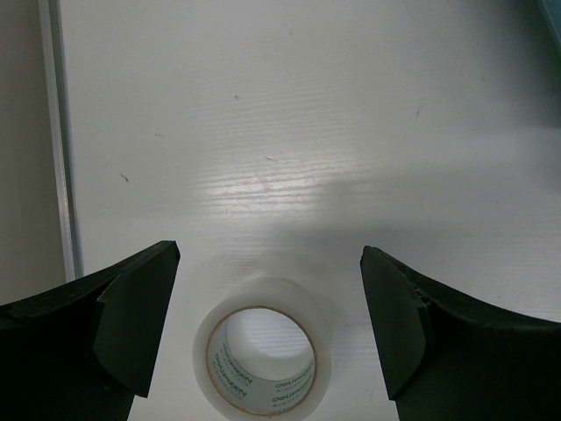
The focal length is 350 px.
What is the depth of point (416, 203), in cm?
25.8
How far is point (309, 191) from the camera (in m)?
0.269
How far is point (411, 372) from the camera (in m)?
0.090
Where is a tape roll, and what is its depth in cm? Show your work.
Pixel: (240, 395)
Endpoints: (194, 349), (330, 349)
Apparent size = 330 - 194 = 136 px
Real size ≈ 9.9 cm
Distance = focal length · real size / apparent size = 350 · 9.9 / 136 = 25.5 cm
